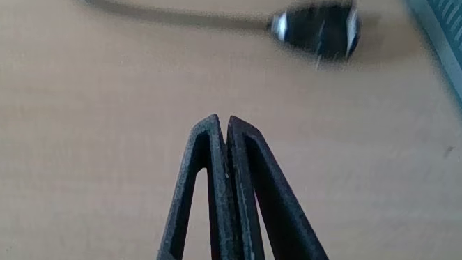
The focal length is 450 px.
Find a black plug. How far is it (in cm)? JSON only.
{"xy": [316, 27], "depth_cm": 23.2}
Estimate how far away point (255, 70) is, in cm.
24.0
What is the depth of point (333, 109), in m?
0.23
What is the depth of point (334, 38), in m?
0.23
